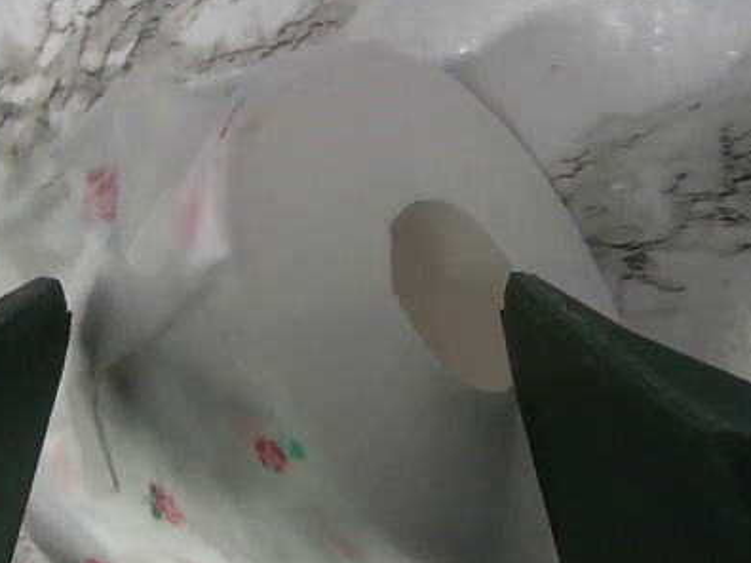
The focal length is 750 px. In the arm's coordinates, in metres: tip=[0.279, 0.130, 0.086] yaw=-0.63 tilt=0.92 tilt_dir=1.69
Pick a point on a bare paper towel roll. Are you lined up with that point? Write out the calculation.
Bare paper towel roll: at (293, 379)
Spot straight below the gripper: (282, 291)
Gap right in the image ≈ 0.022 m
Gap up in the image ≈ -0.004 m
Image right, in the arm's axes = (cos(yaw), sin(yaw)) = (cos(-0.63), sin(-0.63)) = (0.808, -0.589)
Image up, in the arm's axes = (-sin(yaw), cos(yaw)) = (0.589, 0.808)
Move = gap right × image right + gap up × image up = 0.022 × (0.808, -0.589) + (-0.004) × (0.589, 0.808) = (0.015, -0.016) m
Goal = tip + move = (0.279, 0.130) + (0.015, -0.016) = (0.294, 0.114) m
Distance to move = √(0.015² + (-0.016)²) = 0.022 m
Lined up (within 0.02 m)? 0.022 ≥ 0.02, so no
